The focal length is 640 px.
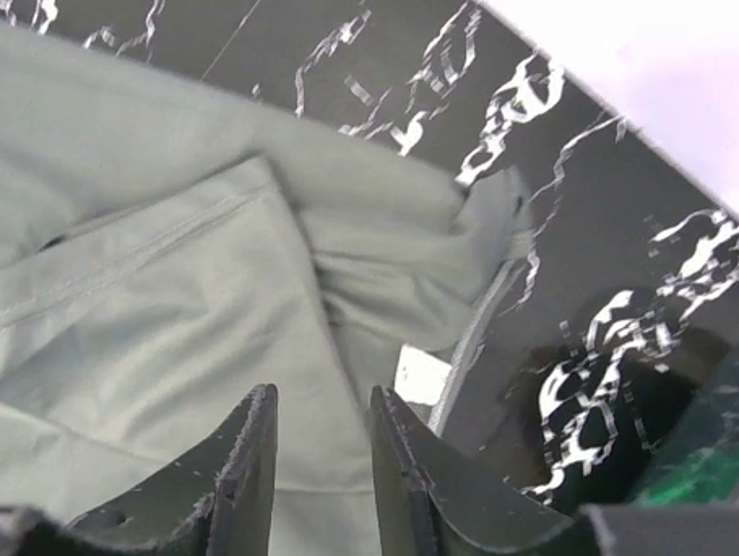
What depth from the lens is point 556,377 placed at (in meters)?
0.33

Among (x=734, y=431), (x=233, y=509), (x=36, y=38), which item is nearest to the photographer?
(x=233, y=509)

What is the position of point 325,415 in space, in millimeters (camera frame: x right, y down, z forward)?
(-21, 66, 300)

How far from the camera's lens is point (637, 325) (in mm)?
342

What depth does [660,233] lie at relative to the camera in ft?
1.13

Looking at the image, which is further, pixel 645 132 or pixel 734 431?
pixel 645 132

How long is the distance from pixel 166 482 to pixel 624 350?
301 mm

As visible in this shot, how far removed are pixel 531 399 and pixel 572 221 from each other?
92mm

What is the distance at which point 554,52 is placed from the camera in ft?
1.07

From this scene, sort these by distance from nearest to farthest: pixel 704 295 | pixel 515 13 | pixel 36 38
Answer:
pixel 36 38, pixel 515 13, pixel 704 295

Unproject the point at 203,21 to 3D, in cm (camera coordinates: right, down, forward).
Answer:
(-7.4, -11.4, 28.6)

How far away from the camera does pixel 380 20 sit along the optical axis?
0.31 meters

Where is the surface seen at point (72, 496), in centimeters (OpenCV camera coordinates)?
(-13.4, 9.8, 27.2)

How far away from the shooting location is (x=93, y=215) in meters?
0.27

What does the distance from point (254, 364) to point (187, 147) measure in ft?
0.34

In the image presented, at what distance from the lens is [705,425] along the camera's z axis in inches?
12.65

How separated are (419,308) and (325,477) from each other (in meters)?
0.09

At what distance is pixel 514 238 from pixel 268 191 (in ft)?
0.41

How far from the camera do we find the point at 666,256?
346mm

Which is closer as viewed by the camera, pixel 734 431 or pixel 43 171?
pixel 43 171

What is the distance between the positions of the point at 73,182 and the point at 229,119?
0.07 m

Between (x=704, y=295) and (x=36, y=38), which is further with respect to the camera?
(x=704, y=295)

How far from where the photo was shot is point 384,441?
0.11m
